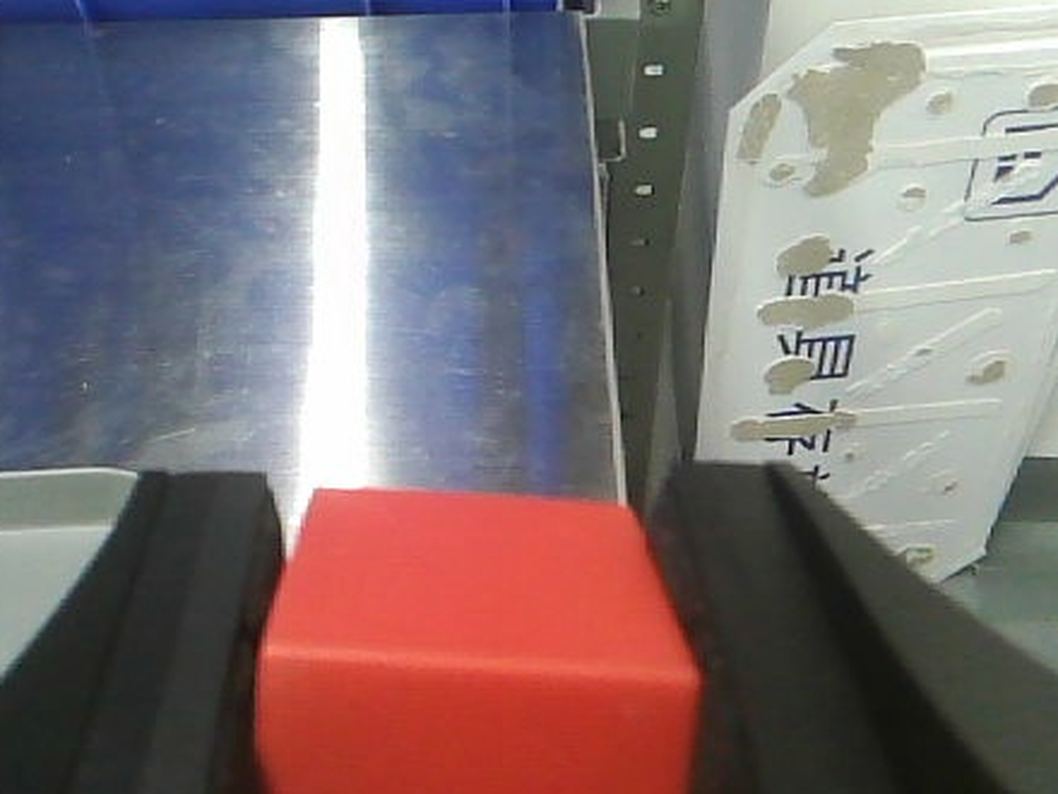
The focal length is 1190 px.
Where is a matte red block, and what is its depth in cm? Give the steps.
Position in the image: (477, 641)
Edges: (258, 666), (698, 666)
Size in the image = 698 - 258 = 440 px
True size ~ 3.2 cm
Distance = focal length * true size / size in the image = 1190 * 3.2 / 440 = 8.7 cm
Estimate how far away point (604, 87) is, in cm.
58.9
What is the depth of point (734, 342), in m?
0.982
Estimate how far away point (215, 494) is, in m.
0.103
